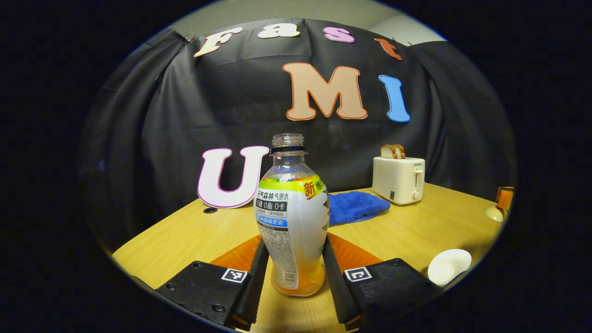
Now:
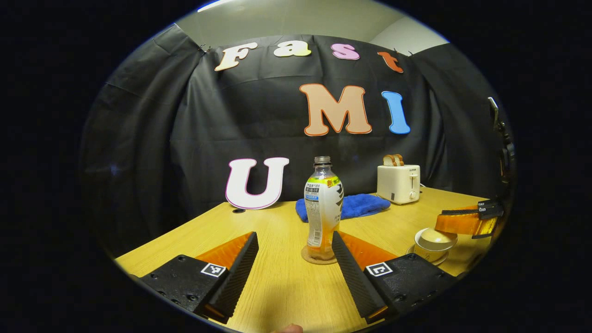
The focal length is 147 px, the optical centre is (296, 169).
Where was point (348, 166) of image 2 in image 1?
[338, 156]
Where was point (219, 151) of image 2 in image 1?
[192, 141]
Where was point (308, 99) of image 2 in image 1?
[292, 79]
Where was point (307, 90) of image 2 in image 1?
[292, 69]
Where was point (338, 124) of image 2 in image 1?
[328, 107]
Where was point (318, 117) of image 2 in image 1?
[303, 98]
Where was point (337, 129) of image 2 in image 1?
[327, 113]
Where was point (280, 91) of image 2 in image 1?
[261, 71]
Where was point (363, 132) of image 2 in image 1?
[357, 118]
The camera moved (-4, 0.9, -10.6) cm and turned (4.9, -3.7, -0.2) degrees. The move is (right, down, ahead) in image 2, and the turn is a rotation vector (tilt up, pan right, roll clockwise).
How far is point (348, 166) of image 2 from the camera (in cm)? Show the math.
In image 1: (338, 156)
Lens distortion: small
With the camera's turn undone = (338, 156) rotated by (-4.9, 3.7, 0.2) degrees = (348, 169)
Shift in y = 169 − 166 = 3 px, too small to triangulate
Estimated depth ≈ 71.6 cm
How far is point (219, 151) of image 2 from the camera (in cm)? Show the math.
In image 1: (192, 141)
Lens distortion: too large to triangulate
Estimated depth ≈ 67.4 cm
